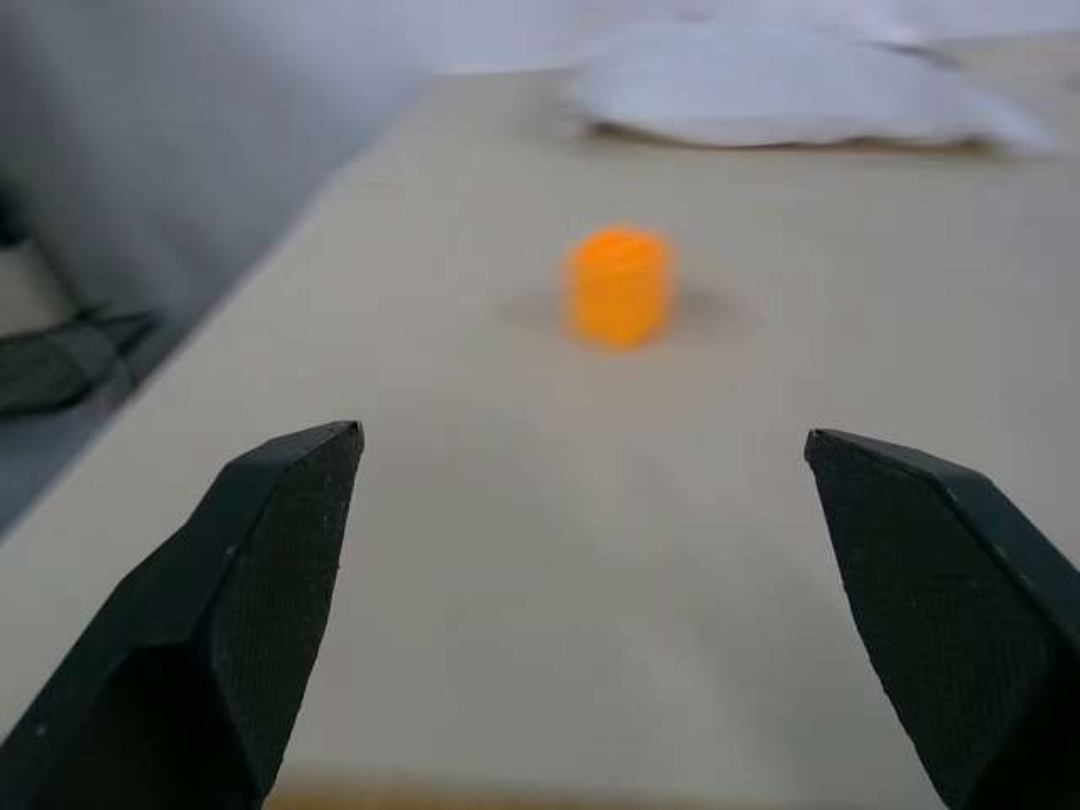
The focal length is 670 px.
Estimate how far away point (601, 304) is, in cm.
28.5
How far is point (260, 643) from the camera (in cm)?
6.7
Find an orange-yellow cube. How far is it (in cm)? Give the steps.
Location: (618, 284)
Edges: (616, 225), (616, 348)
Size in the image = 348 - 225 = 123 px
Actual size ~ 5.5 cm
Distance from the camera = focal length * actual size / size in the image = 670 * 5.5 / 123 = 30.0 cm
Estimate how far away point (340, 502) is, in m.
0.095
